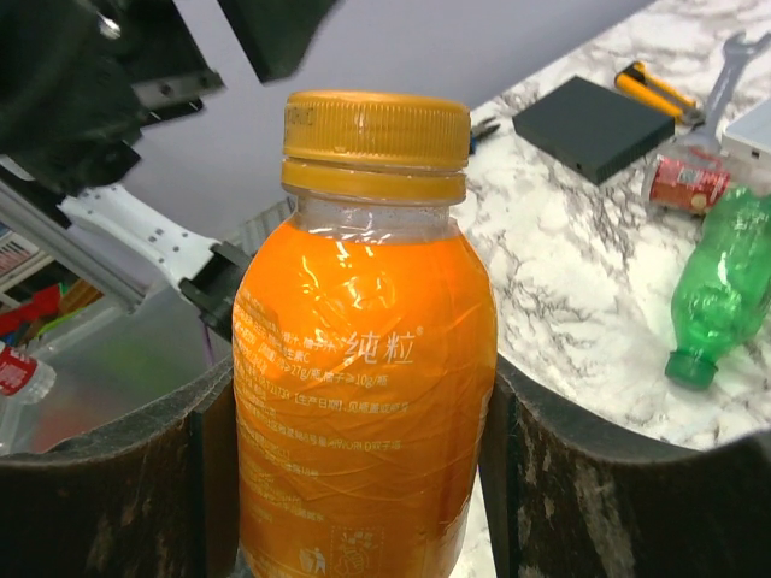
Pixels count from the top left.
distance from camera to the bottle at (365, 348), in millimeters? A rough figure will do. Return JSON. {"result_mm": 84}
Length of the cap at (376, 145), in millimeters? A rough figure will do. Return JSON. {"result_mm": 36}
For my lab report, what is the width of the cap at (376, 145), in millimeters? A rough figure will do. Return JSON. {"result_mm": 18}
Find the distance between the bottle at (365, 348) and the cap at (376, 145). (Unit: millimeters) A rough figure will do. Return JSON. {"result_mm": 36}
